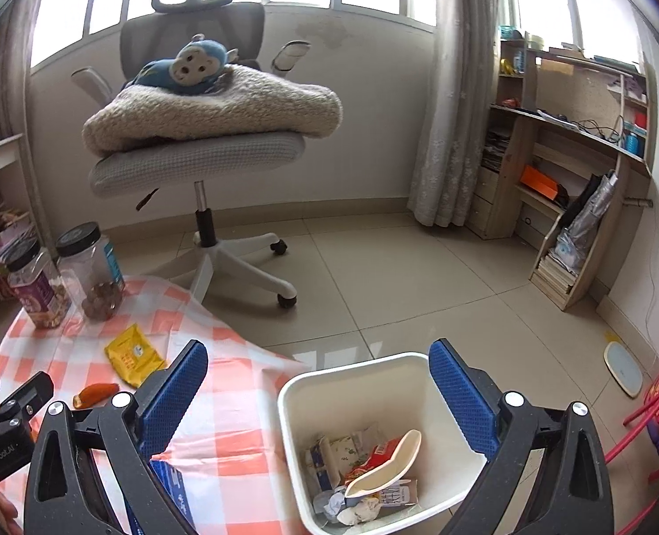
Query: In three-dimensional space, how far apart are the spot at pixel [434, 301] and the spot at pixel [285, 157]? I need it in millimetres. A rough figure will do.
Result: 666 millimeters.
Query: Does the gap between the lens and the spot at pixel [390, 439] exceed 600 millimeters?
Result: No.
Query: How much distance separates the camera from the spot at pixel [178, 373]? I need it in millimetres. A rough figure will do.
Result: 82 millimeters.
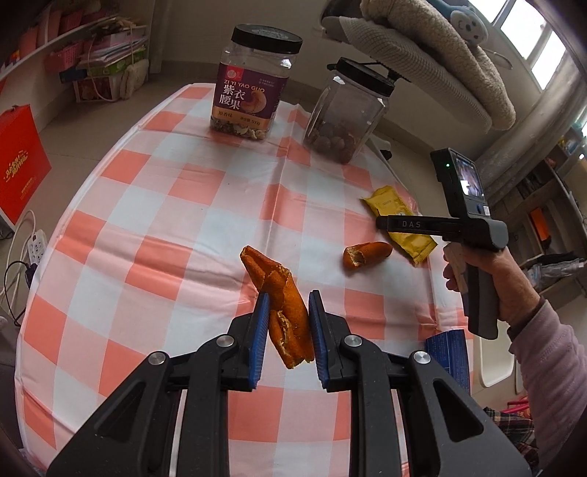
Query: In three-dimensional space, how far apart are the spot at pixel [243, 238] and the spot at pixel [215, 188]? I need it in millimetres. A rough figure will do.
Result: 75 millimeters.
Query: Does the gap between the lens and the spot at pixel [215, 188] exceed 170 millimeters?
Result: Yes.
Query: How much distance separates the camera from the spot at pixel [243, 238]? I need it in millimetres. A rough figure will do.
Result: 231 millimeters.
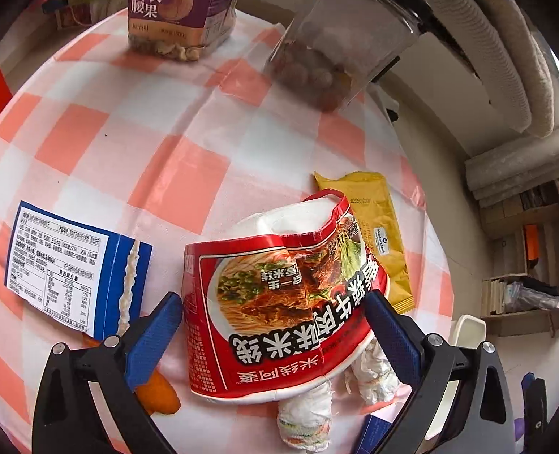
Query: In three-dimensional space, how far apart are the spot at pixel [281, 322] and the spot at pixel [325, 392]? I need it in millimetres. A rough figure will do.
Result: 77 millimeters.
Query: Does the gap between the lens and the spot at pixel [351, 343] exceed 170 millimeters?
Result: No.
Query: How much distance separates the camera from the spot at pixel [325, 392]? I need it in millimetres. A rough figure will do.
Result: 110 millimeters.
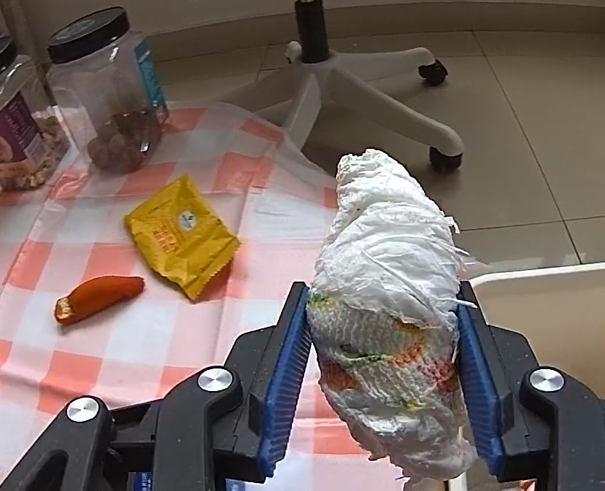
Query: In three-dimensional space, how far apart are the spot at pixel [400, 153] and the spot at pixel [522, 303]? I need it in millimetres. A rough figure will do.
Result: 546 millimeters.
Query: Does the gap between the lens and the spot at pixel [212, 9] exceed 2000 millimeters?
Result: No.
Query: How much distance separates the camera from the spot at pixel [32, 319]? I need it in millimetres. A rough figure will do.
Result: 350 millimeters.
